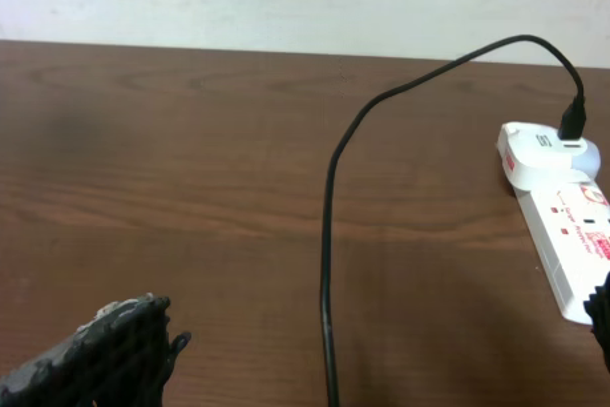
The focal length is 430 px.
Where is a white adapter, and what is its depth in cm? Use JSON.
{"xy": [581, 238], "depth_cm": 28.4}
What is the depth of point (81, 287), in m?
0.280
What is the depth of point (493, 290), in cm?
28.6
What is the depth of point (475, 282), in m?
0.291
